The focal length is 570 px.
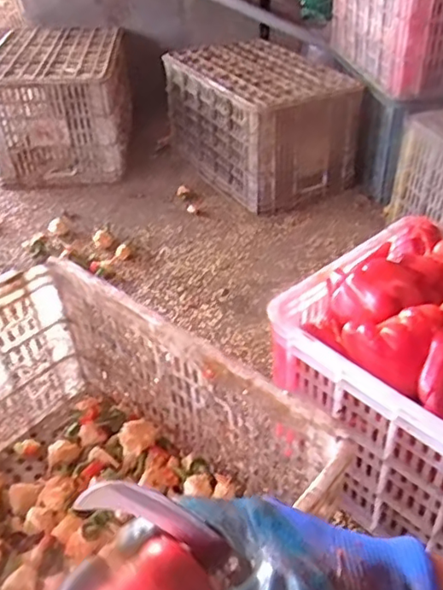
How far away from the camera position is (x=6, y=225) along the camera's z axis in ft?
4.671

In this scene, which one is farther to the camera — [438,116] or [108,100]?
[108,100]

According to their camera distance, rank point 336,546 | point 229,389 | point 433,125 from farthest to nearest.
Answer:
point 433,125 > point 229,389 > point 336,546

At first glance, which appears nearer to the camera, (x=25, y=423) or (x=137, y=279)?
(x=25, y=423)

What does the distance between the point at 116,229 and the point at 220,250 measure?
0.877 ft

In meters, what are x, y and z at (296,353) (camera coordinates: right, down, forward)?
(0.095, 0.073, 0.717)

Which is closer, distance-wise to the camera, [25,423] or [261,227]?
[25,423]

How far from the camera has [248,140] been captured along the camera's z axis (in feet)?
4.525

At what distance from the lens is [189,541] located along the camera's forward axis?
1.036 feet

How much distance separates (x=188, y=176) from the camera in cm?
167.1

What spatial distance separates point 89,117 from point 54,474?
0.973 meters

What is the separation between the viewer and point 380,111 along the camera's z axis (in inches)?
57.24

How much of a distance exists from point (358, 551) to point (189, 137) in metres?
1.469

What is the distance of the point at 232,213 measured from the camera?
1484 millimetres

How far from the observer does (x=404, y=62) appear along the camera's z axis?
1.280m

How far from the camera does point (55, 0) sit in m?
1.900

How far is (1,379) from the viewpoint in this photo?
0.855 metres

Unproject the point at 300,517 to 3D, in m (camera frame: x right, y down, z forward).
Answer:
(0.044, 0.124, 0.317)

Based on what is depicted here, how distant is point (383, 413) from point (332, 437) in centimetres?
8.2

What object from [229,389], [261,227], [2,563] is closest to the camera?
[229,389]

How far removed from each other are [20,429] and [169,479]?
27.4 cm

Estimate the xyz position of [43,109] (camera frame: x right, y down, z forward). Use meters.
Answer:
(-0.448, -0.470, 1.494)

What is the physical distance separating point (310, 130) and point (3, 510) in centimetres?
106.9
